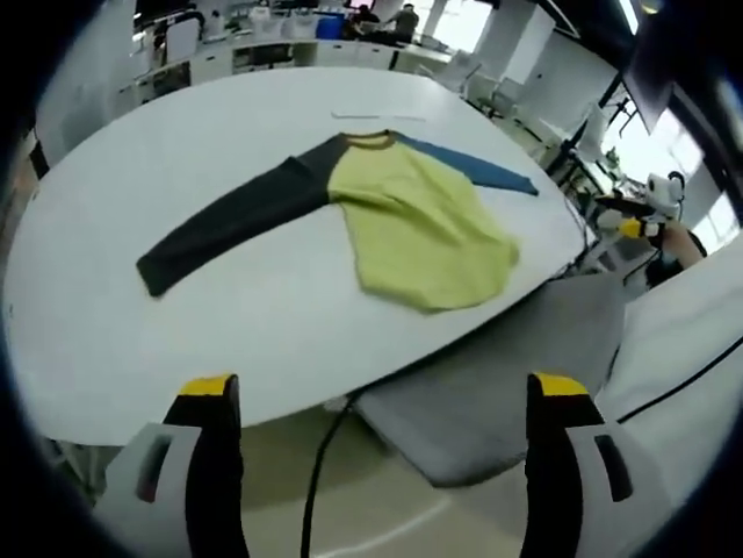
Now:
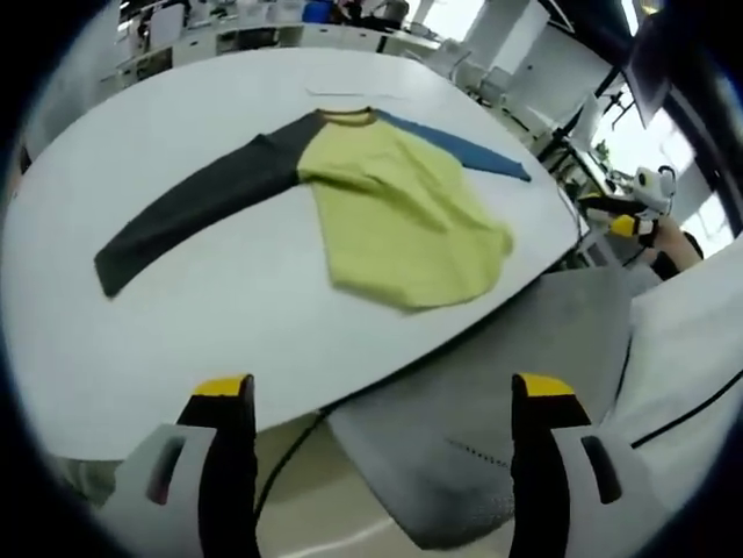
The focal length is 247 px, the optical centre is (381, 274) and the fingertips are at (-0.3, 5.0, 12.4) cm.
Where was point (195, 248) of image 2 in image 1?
[238, 257]
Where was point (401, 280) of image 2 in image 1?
[420, 286]
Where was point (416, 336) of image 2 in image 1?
[432, 333]
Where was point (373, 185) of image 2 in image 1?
[393, 204]
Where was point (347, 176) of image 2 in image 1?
[371, 196]
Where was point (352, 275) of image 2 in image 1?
[378, 282]
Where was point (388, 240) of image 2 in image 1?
[408, 252]
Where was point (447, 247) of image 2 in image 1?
[460, 258]
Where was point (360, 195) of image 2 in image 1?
[383, 213]
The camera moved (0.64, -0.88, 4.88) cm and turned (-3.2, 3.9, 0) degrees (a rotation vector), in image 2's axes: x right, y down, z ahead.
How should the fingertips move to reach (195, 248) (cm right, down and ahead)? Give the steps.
Match in image 1: (238, 257)
Lens distortion: too large to triangulate
Depth by eye ≈ 22.1 cm
Right of the camera ≈ -21.1 cm
Down from the camera ≈ -2.9 cm
Offset = (right, down, depth) − fingertips = (-21.1, -2.9, 22.1) − (-0.3, 5.0, 12.4) = (-20.8, -7.9, 9.7) cm
Between the fingers? no
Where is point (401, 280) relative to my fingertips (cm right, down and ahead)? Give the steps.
Match in image 1: (420, 286)
Lens distortion: small
Without the rotation = (420, 286) rotated by (3.2, -3.9, 0) degrees = (403, 272)
Parallax in y = 272 − 280 = -8 px, too small to triangulate
Depth by eye ≈ 27.6 cm
Right of the camera = (x − centre x) × depth ÷ focal length = (401 − 381) × 27.6 ÷ 247 = 2.2 cm
Down from the camera = (y − centre y) × depth ÷ focal length = (280 − 274) × 27.6 ÷ 247 = 0.7 cm
Offset = (right, down, depth) − fingertips = (2.2, 0.7, 27.6) − (-0.3, 5.0, 12.4) = (2.5, -4.3, 15.2) cm
Between the fingers? no
